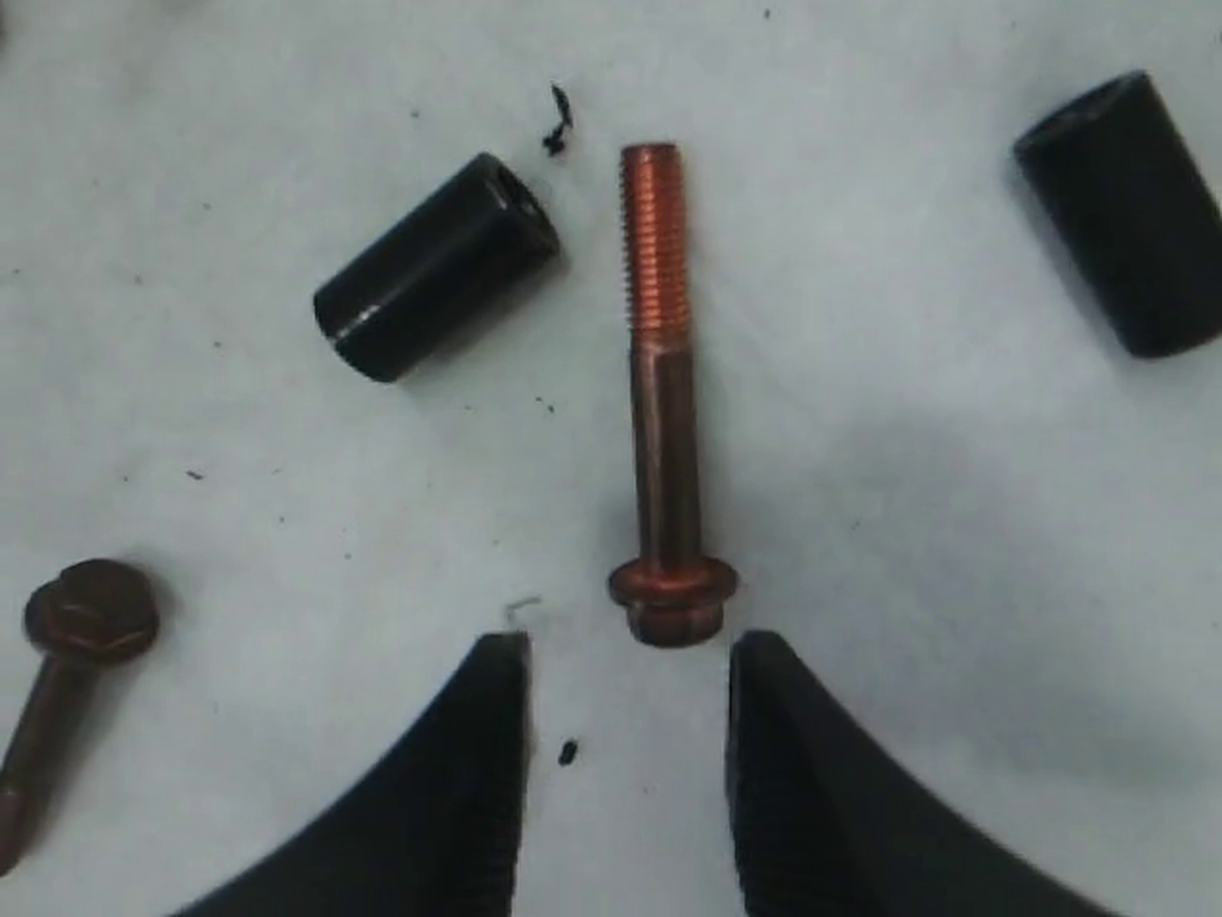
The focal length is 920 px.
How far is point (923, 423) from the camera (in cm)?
15.5
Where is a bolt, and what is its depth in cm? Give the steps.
Position in the image: (663, 438)
Opposite edges: (673, 144), (673, 646)
Size in pixels = 646 - 144 = 502 px
Real size: about 8.3 cm
Depth = focal length * real size / size in pixels = 920 * 8.3 / 502 = 15.2 cm
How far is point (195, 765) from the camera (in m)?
0.203
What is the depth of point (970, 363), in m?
0.151
